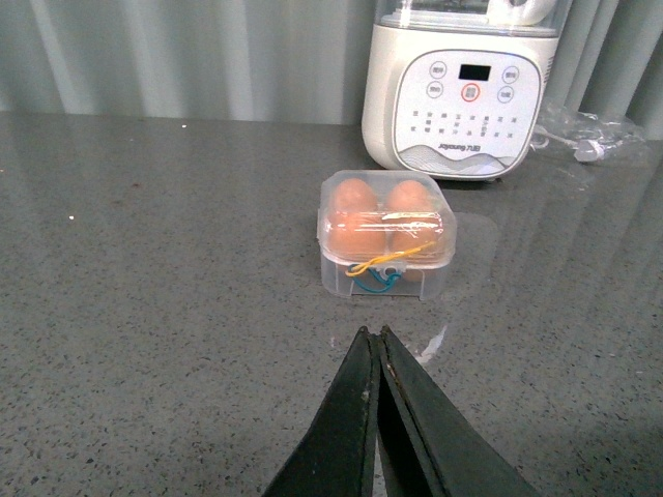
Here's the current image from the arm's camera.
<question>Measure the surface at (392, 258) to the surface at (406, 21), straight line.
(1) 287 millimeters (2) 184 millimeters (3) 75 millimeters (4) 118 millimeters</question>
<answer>1</answer>
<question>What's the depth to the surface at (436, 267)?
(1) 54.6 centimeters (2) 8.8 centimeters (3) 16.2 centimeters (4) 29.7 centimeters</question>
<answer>4</answer>
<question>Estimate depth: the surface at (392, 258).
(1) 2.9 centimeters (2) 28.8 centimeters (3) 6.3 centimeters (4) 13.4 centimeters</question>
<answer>2</answer>
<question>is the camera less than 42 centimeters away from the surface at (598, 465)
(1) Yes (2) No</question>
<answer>1</answer>
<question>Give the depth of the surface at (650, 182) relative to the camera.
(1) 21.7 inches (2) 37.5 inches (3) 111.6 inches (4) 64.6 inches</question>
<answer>1</answer>
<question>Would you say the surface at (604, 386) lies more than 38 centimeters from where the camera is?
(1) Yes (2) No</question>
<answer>2</answer>
